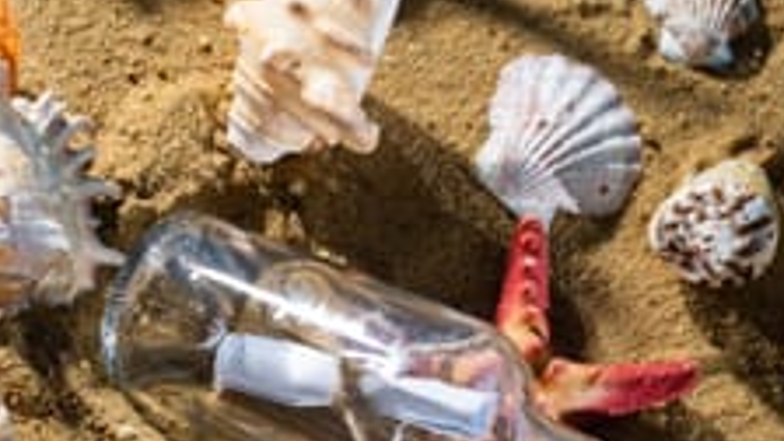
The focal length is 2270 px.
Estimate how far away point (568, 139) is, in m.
0.638
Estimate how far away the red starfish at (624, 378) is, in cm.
61.3
